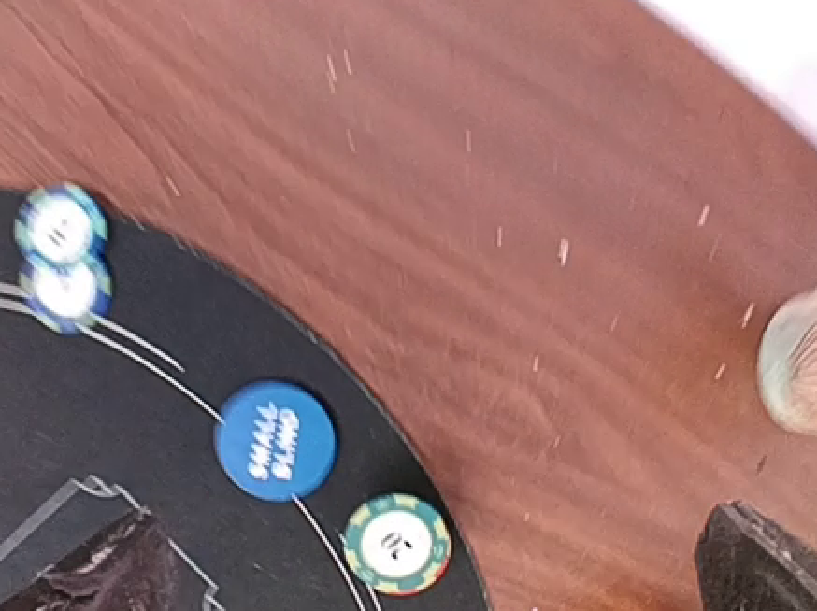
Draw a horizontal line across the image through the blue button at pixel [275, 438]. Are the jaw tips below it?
yes

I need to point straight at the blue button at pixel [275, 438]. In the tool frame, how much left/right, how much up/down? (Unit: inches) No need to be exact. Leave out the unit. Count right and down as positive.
(-3, 4)

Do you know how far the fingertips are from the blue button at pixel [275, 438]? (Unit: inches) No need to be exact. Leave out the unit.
7

